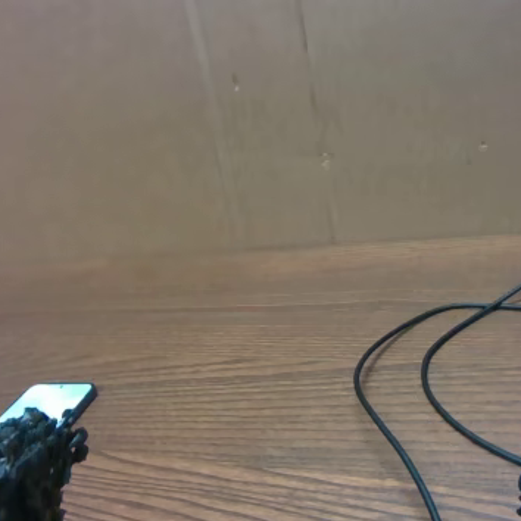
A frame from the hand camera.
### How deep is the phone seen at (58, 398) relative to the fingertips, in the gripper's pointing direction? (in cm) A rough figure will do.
27 cm

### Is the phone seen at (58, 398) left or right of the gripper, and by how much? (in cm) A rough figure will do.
23 cm left

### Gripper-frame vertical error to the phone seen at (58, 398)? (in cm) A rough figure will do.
22 cm down

